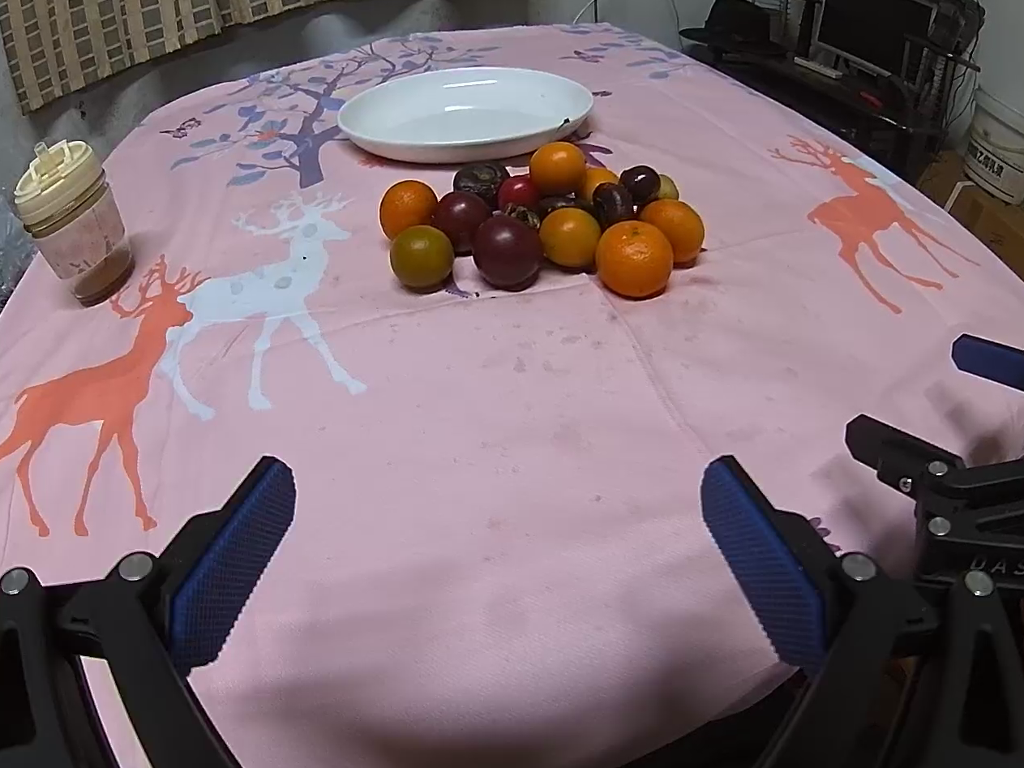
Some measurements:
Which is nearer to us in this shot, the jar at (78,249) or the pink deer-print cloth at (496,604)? The pink deer-print cloth.
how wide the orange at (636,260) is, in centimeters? 4.5 cm.
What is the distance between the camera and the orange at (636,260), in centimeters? 27.0 cm.
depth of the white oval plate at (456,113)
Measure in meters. 0.515 m.
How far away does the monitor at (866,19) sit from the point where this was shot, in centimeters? 99.9 cm.
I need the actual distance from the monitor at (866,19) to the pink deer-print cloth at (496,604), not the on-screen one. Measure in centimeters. 175.9 cm.
